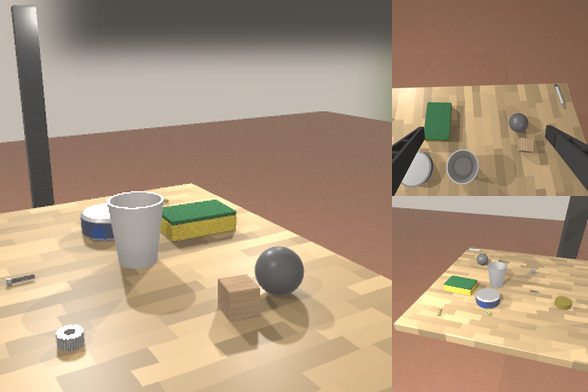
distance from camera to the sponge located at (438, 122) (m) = 0.447
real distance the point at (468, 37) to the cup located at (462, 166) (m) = 1.247
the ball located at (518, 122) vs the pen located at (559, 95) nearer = ball
